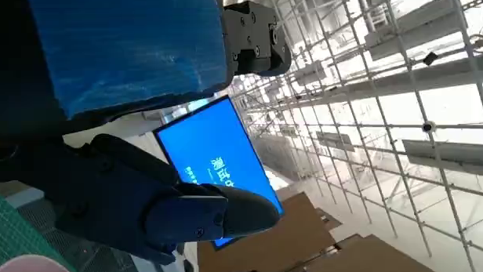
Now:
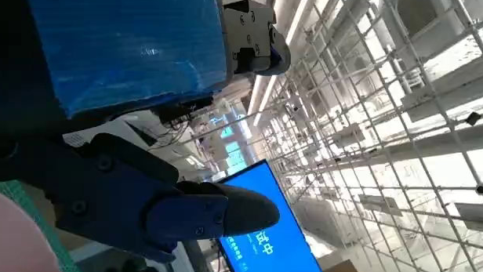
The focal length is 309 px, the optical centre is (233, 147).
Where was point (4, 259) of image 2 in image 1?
out of view
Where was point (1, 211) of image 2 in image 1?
out of view
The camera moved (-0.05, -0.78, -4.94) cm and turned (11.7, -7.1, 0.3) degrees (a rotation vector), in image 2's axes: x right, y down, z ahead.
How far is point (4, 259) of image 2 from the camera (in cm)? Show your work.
In image 1: out of view, so can't triangulate
Estimated depth ≈ 30.3 cm
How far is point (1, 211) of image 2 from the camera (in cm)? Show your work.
In image 1: out of view, so can't triangulate
Estimated depth ≈ 28.1 cm
